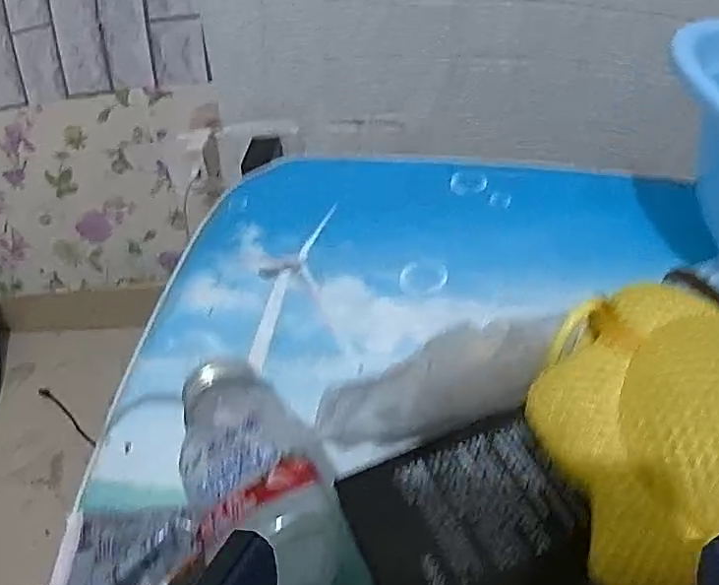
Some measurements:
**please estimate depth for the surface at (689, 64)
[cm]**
21.9 cm

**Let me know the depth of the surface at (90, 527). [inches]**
7.4 in

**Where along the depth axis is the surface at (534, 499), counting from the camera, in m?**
0.163 m

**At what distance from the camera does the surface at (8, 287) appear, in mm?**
1017 mm

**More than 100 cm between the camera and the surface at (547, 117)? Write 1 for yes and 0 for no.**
0

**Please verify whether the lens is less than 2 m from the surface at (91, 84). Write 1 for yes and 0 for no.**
1

